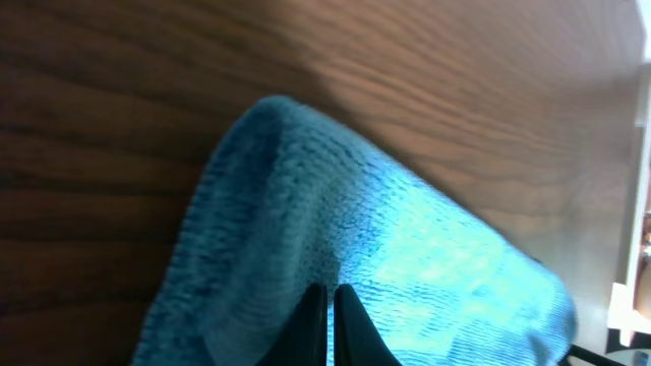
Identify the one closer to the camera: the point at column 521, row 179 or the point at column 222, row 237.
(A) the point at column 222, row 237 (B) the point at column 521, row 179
A
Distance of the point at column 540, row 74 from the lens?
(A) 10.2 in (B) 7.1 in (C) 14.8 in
A
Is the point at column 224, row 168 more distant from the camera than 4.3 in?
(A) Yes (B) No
B
